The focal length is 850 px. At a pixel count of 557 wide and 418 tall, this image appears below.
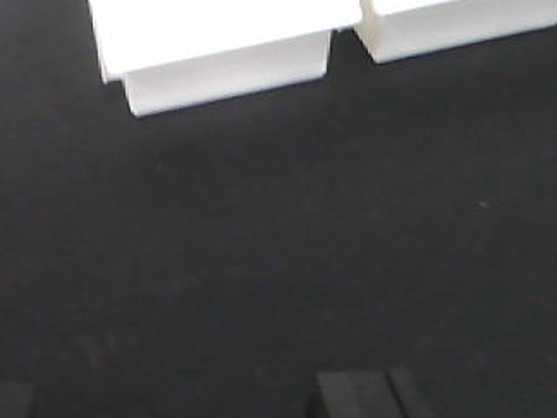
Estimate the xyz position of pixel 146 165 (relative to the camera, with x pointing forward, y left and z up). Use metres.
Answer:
(0.510, 0.079, 0.026)

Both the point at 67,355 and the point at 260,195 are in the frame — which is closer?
the point at 67,355

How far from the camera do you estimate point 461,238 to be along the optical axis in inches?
18.36

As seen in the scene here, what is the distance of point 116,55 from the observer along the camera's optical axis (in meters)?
0.49

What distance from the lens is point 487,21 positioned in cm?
57.8

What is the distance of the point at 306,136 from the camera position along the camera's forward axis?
527 millimetres

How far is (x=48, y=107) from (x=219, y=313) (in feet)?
0.69

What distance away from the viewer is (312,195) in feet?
1.61

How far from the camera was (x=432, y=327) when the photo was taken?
16.73 inches

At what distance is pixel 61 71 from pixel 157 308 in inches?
8.85

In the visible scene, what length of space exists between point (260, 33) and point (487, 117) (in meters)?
0.15

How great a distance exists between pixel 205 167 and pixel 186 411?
0.545ft

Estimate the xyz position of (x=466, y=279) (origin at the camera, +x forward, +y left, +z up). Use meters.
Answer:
(0.446, -0.094, -0.036)

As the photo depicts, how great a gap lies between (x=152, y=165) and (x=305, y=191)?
9.4 centimetres

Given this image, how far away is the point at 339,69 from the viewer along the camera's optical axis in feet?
1.88

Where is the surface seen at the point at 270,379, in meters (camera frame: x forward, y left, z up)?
(0.405, 0.004, -0.081)

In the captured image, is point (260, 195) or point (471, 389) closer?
point (471, 389)

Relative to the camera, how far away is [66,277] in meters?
0.45

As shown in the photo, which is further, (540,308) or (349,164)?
(349,164)

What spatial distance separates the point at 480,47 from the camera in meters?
0.59

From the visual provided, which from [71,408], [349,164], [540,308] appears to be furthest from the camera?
[349,164]

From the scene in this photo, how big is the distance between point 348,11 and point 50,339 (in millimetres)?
259

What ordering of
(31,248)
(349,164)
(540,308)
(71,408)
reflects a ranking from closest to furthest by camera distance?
1. (71,408)
2. (540,308)
3. (31,248)
4. (349,164)
